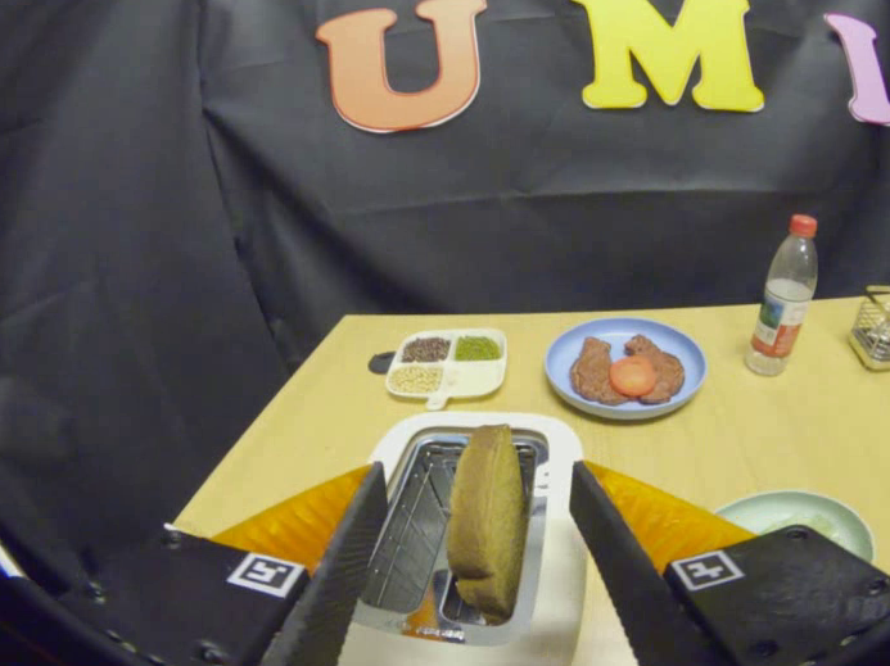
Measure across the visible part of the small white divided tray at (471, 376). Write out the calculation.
Physical span ≈ 16.6 cm
Edge pixels: (388, 369), (505, 369)
Span in pixels = 505 − 388 = 117 px
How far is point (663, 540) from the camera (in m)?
0.081
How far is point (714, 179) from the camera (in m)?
0.661
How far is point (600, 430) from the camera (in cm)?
42.4
